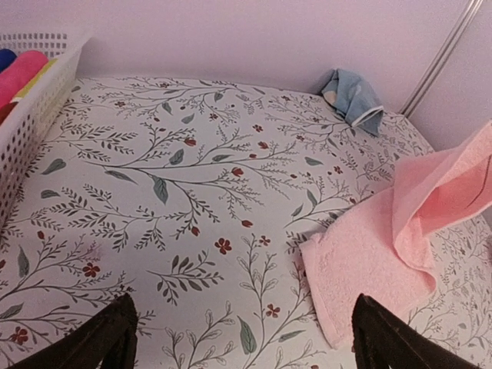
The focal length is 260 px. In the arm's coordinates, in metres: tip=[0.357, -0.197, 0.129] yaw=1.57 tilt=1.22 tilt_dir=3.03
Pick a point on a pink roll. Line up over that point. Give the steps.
Pink roll: at (29, 61)
Spot straight below the gripper: (197, 347)
Offset right in the picture ≈ -0.284 m
Offset up in the picture ≈ 0.253 m
Picture right, in the arm's axes = (cos(yaw), sin(yaw)) = (cos(1.57), sin(1.57)) = (0.001, 1.000)
Picture up, in the arm's axes = (-sin(yaw), cos(yaw)) = (-1.000, 0.001)
Move = offset right · picture right + offset up · picture up = -0.284 · (0.001, 1.000) + 0.253 · (-1.000, 0.001) = (-0.253, -0.284) m
Target = tip + move = (0.357, -0.197) + (-0.253, -0.284) = (0.104, -0.481) m
Length of the move = √((-0.253)² + (-0.284)²) = 0.380 m
Lined up already (within 0.02 m)? 0.380 ≥ 0.02, so no
